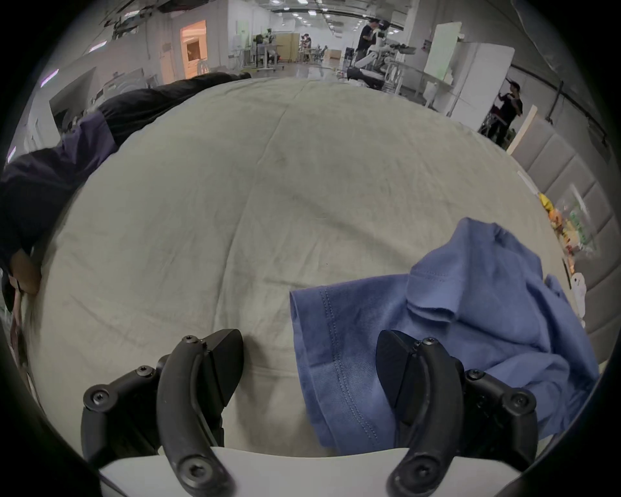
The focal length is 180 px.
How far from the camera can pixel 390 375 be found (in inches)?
3.60

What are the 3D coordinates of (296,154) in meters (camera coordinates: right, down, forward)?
(-0.016, -0.106, 0.188)

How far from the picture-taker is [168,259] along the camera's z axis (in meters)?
0.116

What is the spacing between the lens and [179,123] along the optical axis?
25.2 centimetres

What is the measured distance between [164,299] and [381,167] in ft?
0.803

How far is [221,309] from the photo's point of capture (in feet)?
0.340

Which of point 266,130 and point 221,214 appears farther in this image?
point 266,130

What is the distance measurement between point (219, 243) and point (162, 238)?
0.193 feet

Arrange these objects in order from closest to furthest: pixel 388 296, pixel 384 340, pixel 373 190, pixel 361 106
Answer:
pixel 384 340, pixel 388 296, pixel 373 190, pixel 361 106

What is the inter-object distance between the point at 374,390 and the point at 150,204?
262 millimetres

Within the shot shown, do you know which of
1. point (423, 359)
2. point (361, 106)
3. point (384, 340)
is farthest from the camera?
point (361, 106)

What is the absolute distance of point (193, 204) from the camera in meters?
0.143

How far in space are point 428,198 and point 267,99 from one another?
1.232 feet

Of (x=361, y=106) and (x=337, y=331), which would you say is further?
(x=361, y=106)

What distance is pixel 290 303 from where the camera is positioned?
0.364 feet

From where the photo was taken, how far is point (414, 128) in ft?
0.963

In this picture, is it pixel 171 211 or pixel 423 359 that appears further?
pixel 171 211

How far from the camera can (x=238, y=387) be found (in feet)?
0.270

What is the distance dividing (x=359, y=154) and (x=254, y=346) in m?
0.221

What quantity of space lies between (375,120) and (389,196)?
224 millimetres

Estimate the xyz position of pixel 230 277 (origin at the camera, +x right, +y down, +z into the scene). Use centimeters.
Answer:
(-5.4, 1.9, 11.4)

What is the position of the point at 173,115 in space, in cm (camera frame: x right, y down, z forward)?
(-34.1, -33.2, 29.0)

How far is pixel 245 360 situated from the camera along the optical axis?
0.091m
